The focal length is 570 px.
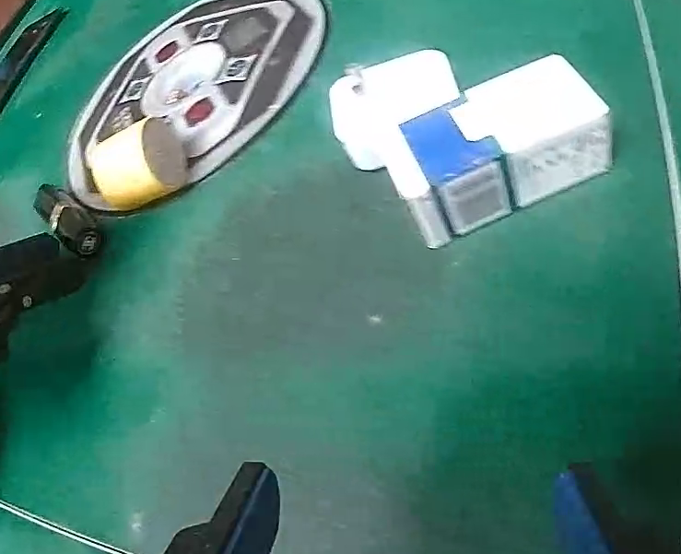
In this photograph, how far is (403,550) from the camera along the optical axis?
0.541ft

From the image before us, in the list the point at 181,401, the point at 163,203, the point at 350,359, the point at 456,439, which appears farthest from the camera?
the point at 163,203

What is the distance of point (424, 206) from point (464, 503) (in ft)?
0.32

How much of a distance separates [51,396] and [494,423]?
216 mm

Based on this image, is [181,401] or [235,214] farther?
[235,214]

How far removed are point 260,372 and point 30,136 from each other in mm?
324

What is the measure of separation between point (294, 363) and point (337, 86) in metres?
0.12

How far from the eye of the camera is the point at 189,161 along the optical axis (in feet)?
0.95

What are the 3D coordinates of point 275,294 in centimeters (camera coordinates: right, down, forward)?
(-2.7, 0.7, 22.9)

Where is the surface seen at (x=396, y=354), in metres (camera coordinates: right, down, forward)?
(0.020, 0.027, 0.197)

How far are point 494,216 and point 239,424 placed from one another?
0.12 m

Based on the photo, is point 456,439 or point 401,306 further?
point 401,306

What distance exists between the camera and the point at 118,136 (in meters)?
0.26

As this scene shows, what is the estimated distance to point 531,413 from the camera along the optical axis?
169mm

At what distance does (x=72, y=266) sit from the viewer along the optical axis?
0.25m

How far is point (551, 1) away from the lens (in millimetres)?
253

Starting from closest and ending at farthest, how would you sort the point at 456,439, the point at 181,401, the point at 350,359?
the point at 456,439
the point at 350,359
the point at 181,401

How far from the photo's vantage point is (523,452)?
0.17 meters

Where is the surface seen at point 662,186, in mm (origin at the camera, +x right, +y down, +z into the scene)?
(119, -36, 186)

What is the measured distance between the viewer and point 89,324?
0.27 metres

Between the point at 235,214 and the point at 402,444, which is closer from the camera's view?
the point at 402,444

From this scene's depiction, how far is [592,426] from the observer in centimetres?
16.0

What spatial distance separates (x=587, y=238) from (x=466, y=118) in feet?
0.20
